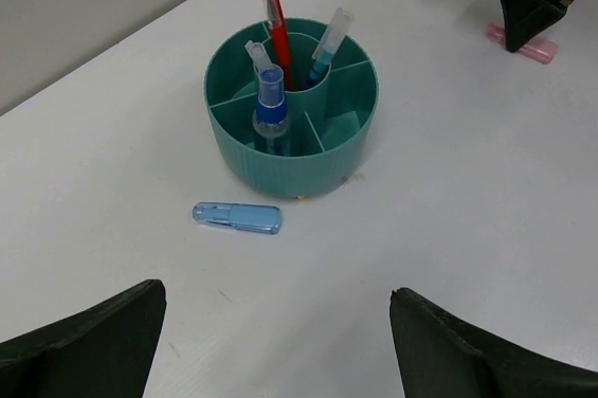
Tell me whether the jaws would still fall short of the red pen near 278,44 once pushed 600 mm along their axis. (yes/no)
No
